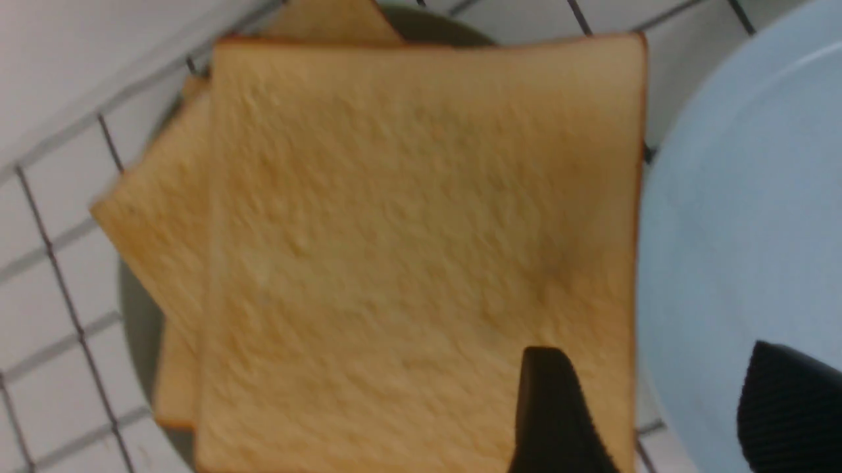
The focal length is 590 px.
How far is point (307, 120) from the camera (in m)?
0.18
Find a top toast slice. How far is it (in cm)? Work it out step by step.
Location: (421, 250)
Opposite edges: (210, 252), (633, 254)
Apparent size = sqrt((633 - 210)^2 + (254 - 252)^2) = 423 px
Actual size: about 12.5 cm
Depth = focal length * actual size / apparent size = 590 * 12.5 / 423 = 17.4 cm
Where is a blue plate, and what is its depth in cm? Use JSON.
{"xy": [742, 196], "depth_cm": 19.9}
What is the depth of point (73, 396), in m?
0.26
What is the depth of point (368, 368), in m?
0.17
